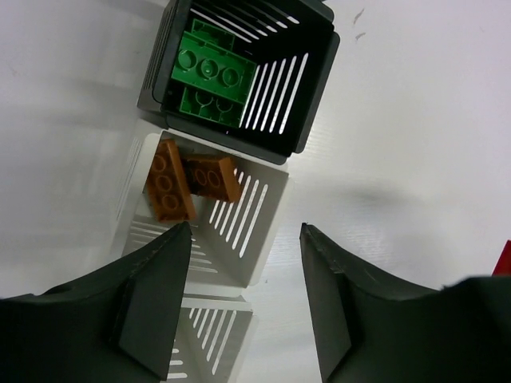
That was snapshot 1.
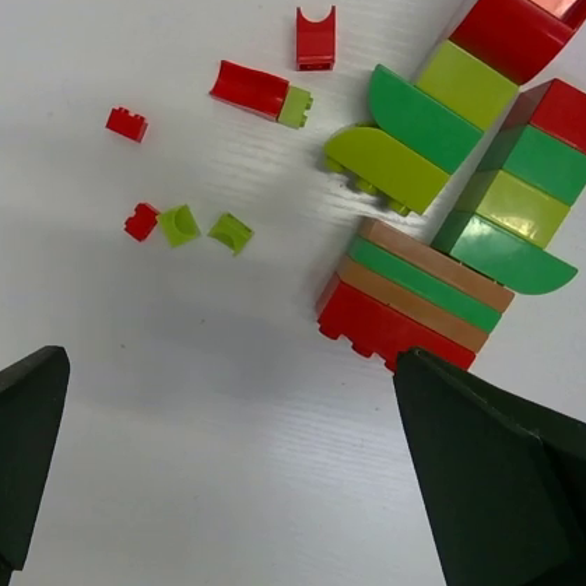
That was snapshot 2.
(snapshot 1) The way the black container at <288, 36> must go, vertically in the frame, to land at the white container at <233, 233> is down.
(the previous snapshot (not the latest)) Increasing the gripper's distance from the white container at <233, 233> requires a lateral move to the right.
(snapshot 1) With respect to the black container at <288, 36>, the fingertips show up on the left side of the frame.
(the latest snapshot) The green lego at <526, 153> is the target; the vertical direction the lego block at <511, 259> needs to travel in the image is up.
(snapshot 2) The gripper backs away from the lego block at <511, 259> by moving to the left.
